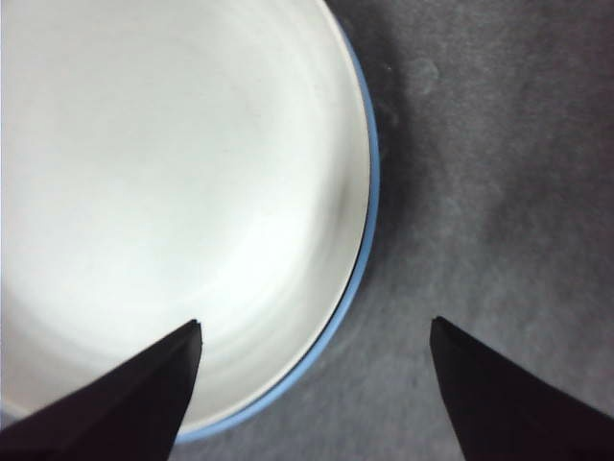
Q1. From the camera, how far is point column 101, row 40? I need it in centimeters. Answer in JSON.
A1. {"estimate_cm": 18.4}

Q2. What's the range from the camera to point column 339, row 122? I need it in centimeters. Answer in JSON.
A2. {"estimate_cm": 15.8}

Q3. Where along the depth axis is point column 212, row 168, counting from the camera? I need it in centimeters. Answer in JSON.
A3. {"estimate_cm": 17.8}

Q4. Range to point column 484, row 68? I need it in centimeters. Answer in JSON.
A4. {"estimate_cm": 16.1}

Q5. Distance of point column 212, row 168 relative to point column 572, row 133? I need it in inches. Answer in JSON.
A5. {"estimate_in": 5.4}

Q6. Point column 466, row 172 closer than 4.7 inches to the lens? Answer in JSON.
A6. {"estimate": false}

